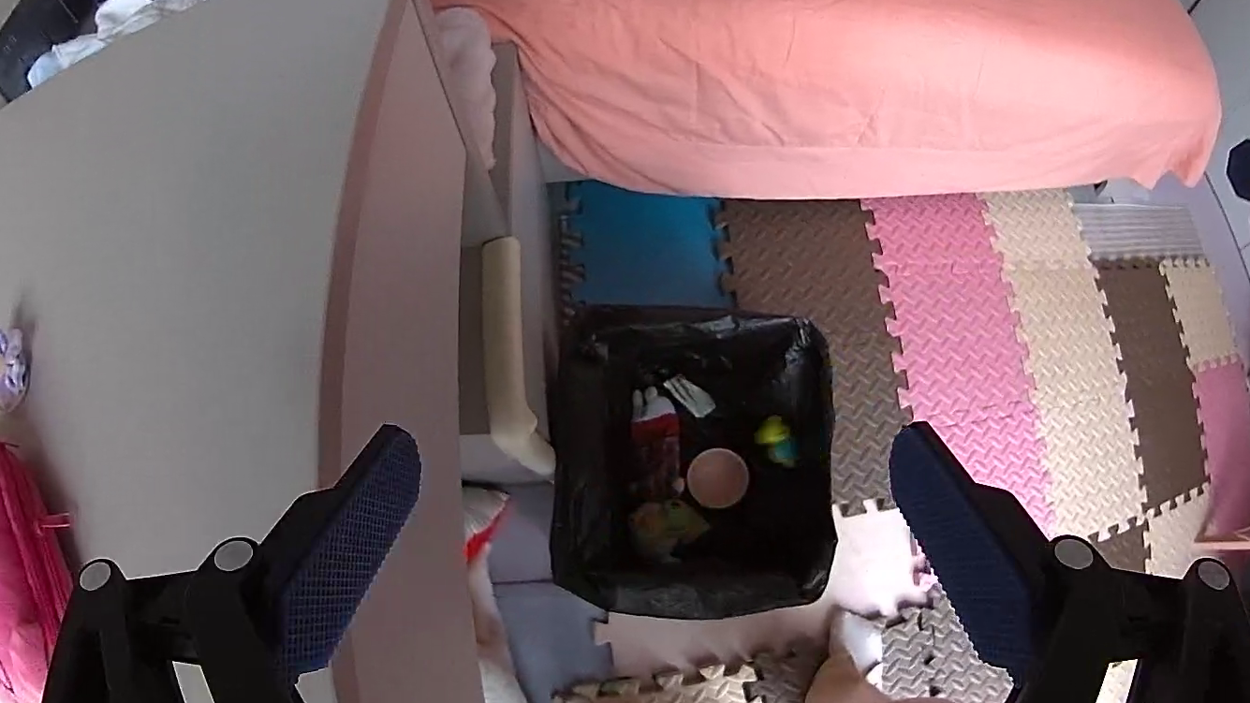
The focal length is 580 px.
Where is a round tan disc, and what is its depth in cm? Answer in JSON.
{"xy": [719, 478], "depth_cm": 79.9}
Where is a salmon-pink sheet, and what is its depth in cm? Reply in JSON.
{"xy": [845, 15], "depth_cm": 68.4}
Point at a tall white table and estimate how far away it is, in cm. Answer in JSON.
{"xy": [188, 211], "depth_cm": 18.0}
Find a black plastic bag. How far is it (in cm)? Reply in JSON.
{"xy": [580, 397], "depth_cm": 69.1}
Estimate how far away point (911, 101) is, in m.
0.795
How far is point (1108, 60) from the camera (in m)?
0.739
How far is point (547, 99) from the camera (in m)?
0.732
